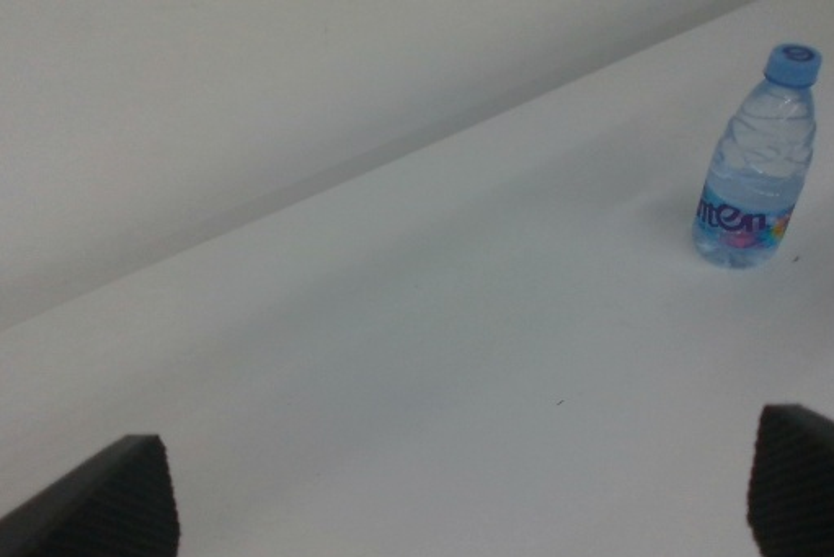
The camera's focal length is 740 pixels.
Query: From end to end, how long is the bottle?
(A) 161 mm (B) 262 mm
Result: A
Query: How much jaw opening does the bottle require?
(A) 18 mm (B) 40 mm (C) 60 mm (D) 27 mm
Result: C
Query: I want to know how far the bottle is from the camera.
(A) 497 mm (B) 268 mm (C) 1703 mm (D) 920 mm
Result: A
